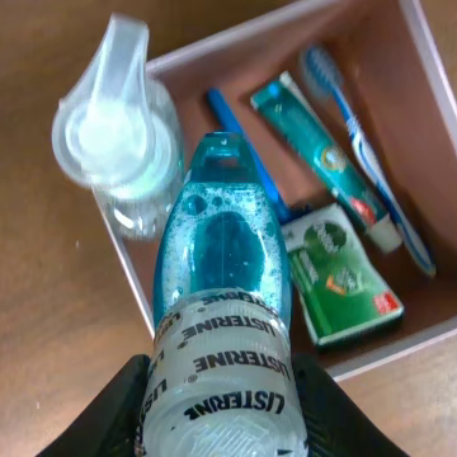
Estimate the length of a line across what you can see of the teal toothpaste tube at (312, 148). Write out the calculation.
Physical size ≈ 15.2 cm
Opposite edges: (267, 86), (387, 251)
Apparent size = √((387 - 267)² + (251 - 86)²) = 204 px
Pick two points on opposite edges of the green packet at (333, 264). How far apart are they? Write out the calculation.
Physical size ≈ 9.0 cm
Opposite edges: (312, 212), (361, 332)
Apparent size = √((361 - 312)² + (332 - 212)²) = 130 px
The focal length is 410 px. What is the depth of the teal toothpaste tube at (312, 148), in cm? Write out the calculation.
Depth = focal length · physical size / apparent size = 410 · 15.2 / 204 = 30.5 cm
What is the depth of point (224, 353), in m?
0.077
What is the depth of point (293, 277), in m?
0.273
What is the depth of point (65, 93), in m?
0.311
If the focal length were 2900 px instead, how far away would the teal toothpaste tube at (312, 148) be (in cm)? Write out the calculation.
Depth = focal length · physical size / apparent size = 2900 · 15.2 / 204 = 216.1 cm
